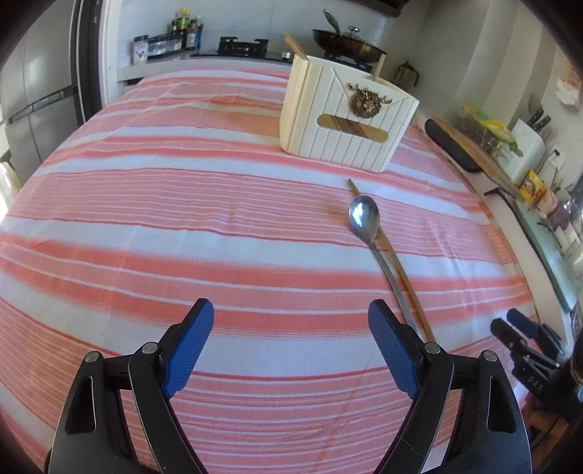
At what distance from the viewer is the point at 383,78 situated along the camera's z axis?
3.077ft

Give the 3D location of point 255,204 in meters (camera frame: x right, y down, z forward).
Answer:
(-0.031, -0.034, 0.205)

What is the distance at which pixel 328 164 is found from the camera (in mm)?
276

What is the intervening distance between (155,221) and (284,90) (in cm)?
48.1

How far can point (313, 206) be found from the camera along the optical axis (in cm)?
22.0

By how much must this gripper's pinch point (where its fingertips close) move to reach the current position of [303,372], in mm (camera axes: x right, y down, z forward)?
(9, 47, -7)

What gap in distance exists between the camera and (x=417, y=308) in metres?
0.169

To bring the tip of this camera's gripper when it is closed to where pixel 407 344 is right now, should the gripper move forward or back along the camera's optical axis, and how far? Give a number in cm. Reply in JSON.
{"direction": "back", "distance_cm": 5.9}

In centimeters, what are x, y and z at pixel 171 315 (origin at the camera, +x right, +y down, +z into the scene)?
(-7.7, 4.9, 12.7)

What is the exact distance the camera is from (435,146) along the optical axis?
493 millimetres

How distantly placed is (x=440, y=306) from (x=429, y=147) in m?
0.468

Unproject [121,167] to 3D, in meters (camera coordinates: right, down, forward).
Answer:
(-0.197, -0.086, 0.200)

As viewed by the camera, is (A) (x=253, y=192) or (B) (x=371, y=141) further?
(B) (x=371, y=141)

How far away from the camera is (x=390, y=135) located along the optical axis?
0.247 meters

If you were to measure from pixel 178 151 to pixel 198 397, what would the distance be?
0.255 meters

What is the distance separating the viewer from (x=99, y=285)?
12.2 cm

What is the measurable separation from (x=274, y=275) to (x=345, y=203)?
0.120 metres

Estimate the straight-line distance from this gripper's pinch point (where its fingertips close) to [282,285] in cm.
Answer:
3.0

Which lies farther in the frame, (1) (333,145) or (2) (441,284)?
(1) (333,145)

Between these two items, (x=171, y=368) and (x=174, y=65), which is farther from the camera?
(x=174, y=65)

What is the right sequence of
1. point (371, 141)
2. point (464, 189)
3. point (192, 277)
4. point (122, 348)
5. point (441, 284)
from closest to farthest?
1. point (122, 348)
2. point (192, 277)
3. point (441, 284)
4. point (371, 141)
5. point (464, 189)

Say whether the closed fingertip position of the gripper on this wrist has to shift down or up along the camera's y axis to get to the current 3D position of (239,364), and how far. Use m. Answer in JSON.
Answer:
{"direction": "down", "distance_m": 0.039}

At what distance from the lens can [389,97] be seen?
0.204 meters

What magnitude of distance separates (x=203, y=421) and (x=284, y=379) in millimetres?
57

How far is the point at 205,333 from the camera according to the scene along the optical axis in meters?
0.097

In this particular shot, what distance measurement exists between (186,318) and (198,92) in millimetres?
490

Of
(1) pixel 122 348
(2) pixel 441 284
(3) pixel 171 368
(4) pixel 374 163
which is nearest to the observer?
(3) pixel 171 368
